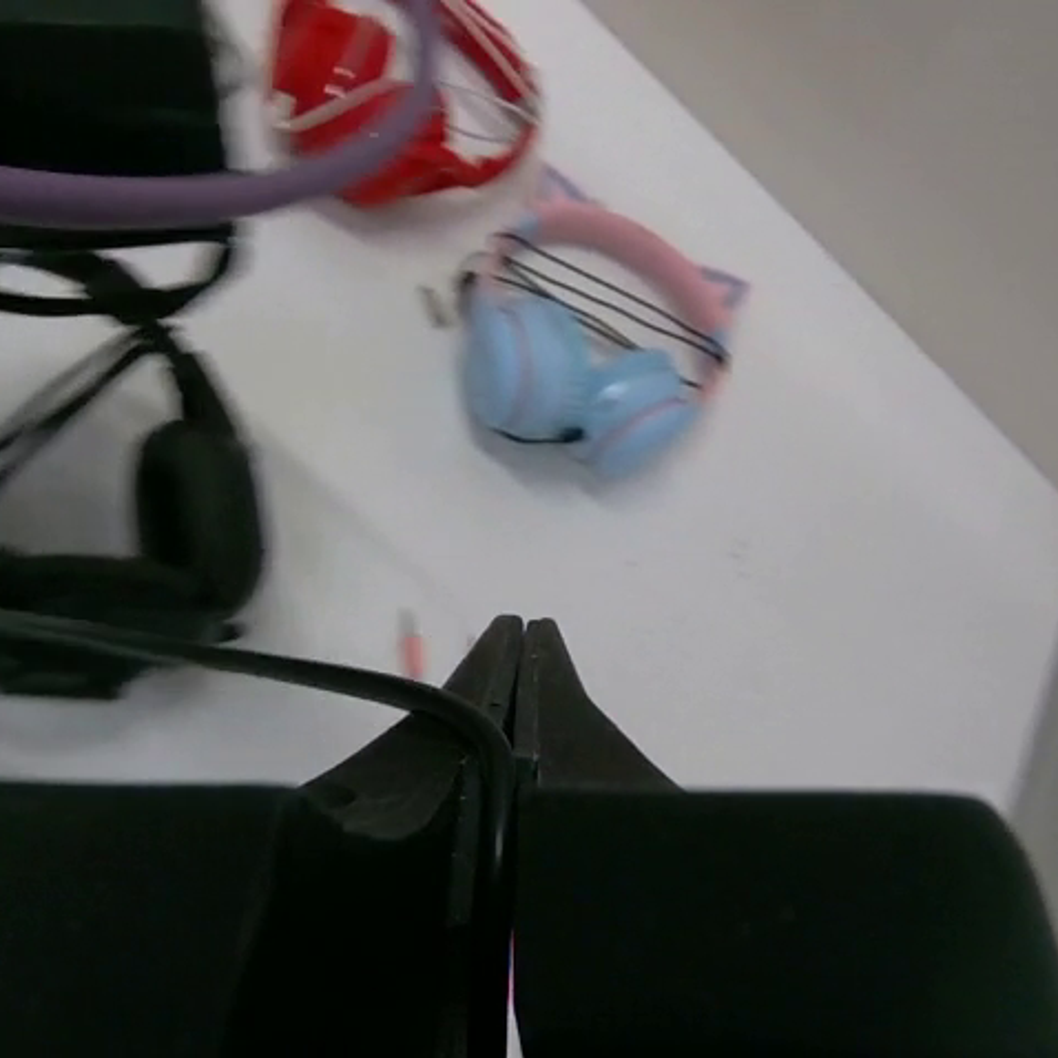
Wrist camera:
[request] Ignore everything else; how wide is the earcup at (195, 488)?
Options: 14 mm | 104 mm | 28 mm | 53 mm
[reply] 53 mm
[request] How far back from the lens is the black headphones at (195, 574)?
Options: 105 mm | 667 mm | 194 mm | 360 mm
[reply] 360 mm
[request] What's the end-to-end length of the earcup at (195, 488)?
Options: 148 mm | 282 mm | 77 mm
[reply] 77 mm
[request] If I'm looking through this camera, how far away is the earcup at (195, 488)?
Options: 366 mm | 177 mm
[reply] 366 mm
